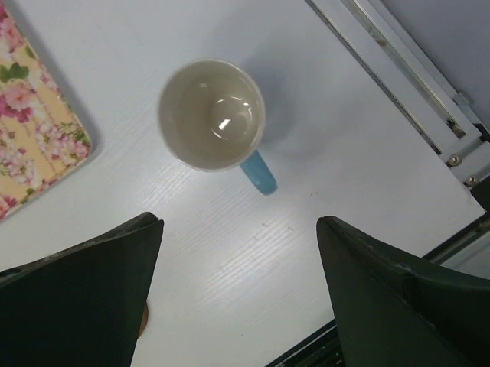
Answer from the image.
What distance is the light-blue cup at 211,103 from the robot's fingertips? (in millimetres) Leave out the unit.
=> 198
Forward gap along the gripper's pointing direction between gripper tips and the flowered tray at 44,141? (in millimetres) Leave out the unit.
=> 176
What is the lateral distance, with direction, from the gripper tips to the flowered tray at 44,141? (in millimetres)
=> left by 229
